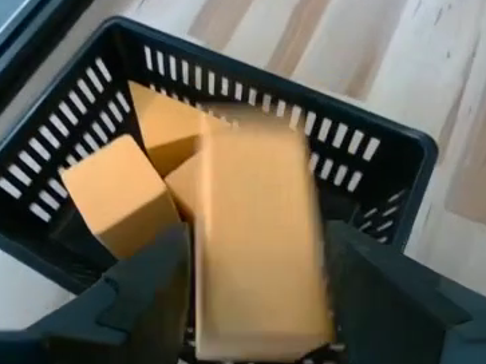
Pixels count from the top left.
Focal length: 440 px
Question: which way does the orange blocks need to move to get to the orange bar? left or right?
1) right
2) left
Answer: 1

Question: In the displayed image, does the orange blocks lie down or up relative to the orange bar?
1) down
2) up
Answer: 2

